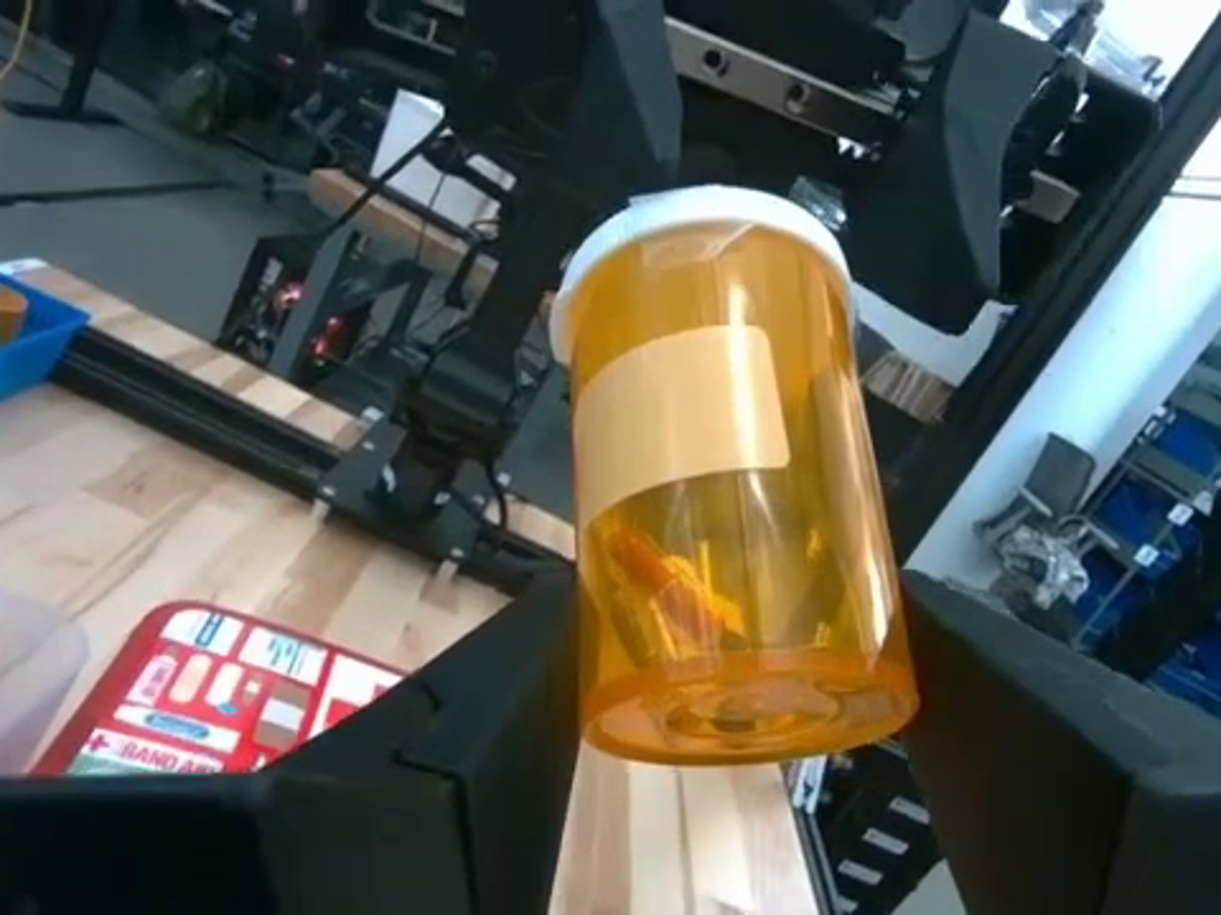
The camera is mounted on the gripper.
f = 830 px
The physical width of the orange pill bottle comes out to 3.7 cm.
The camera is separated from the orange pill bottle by 9.2 cm.
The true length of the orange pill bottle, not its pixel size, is 7.6 cm.
